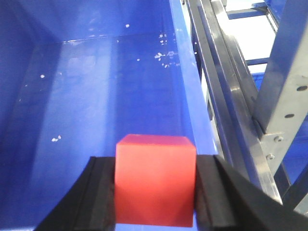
What distance separates the red block at x=155, y=187 from the camera? Tell me briefly.
=> Looks like 10 centimeters.
Distance of the spot at x=66, y=113 from the lens? Tell me briefly.
=> Maybe 45 centimeters.
Report the depth value at the spot at x=221, y=47. Tell me briefly.
=> Around 53 centimeters.
Tell me how far into the scene the spot at x=262, y=159 sits, measured from the camera. Tell me briefly.
=> It's 35 centimeters away.
need distance the spot at x=69, y=90 to the red block at x=155, y=187
Tell me briefly.
=> The distance is about 42 centimeters.
